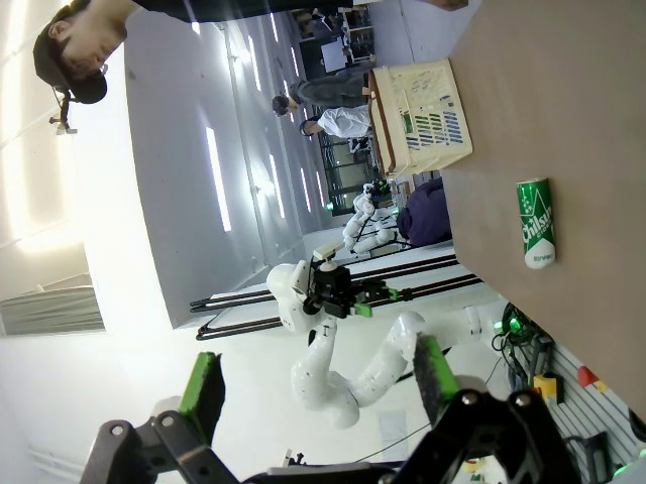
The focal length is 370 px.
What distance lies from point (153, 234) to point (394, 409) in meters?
1.988

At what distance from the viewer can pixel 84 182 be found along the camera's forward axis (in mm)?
2313

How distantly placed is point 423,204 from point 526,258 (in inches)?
67.53

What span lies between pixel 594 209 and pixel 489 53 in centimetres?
37.1

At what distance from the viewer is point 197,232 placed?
9.770ft

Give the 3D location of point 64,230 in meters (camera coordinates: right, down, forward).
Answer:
(-2.912, -0.200, 3.339)

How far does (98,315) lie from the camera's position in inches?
108.76

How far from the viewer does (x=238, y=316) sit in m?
2.014

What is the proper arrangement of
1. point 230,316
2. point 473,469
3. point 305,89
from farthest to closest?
point 305,89 → point 230,316 → point 473,469

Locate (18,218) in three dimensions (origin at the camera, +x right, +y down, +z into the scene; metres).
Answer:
(-3.441, -0.338, 3.035)

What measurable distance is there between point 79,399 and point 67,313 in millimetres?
906

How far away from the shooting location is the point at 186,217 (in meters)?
2.843

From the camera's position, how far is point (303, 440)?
6.506 ft

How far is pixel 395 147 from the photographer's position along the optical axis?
839mm

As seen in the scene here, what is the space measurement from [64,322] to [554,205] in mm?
3868

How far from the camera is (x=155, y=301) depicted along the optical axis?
2395 mm

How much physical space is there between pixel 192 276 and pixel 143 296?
1.571 feet

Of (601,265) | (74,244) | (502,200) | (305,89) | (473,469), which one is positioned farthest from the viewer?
(74,244)

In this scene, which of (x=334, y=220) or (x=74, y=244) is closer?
(x=74, y=244)

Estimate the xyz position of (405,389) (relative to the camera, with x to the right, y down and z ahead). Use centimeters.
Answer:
(47.7, 81.8, 194.1)

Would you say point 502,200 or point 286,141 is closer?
point 502,200

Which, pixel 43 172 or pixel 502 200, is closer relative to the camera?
pixel 502 200

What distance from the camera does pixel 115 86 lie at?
2202mm
